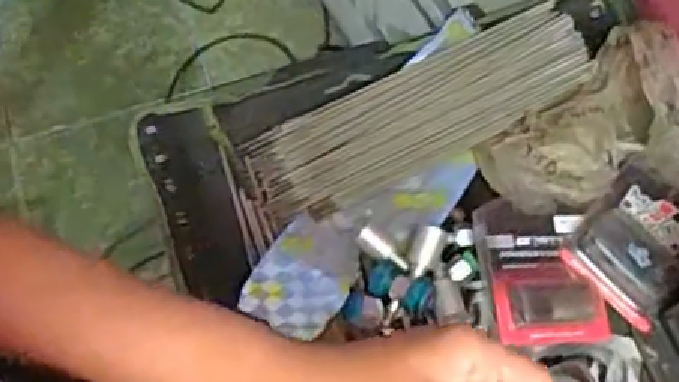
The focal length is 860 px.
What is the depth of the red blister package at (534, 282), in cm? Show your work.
Endpoints: (503, 199), (538, 346)
Actual size ≈ 13.1 cm
Size in pixels = sqrt((538 - 503)^2 + (346 - 199)^2) = 151 px
Distance from the camera = focal length * actual size / size in pixels = 860 * 13.1 / 151 = 74.6 cm
